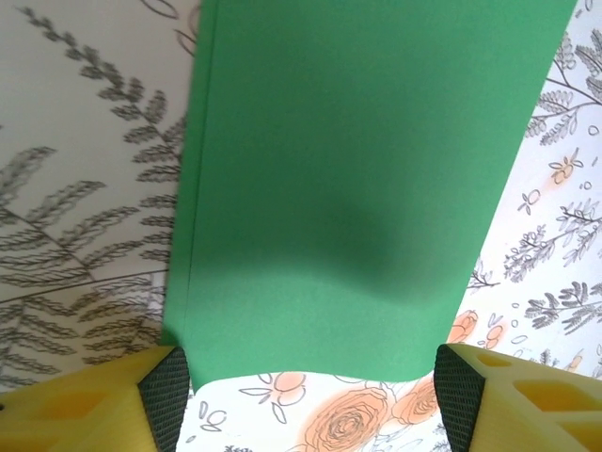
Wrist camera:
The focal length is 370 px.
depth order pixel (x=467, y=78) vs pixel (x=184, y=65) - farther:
pixel (x=467, y=78)
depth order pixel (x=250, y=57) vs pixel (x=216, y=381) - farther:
pixel (x=216, y=381)
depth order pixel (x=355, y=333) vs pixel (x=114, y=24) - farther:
pixel (x=355, y=333)
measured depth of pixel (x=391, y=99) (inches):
3.5
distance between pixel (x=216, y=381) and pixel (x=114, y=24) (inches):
3.5
